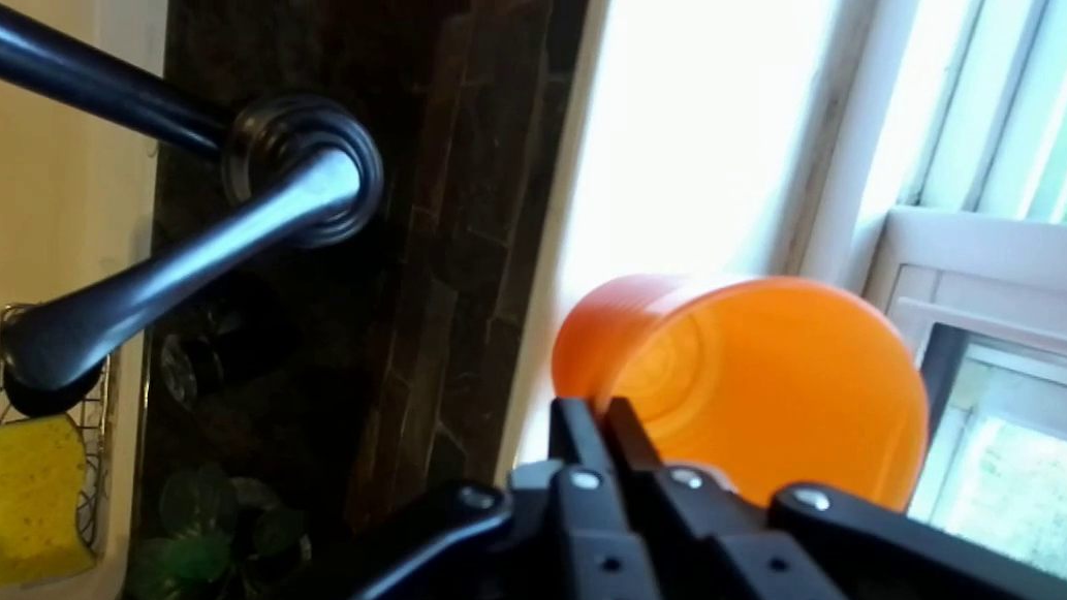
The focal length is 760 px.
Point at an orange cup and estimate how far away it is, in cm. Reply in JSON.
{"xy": [759, 367], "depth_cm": 20.5}
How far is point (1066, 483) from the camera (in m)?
0.25
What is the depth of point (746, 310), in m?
0.20
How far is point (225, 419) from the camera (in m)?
0.50
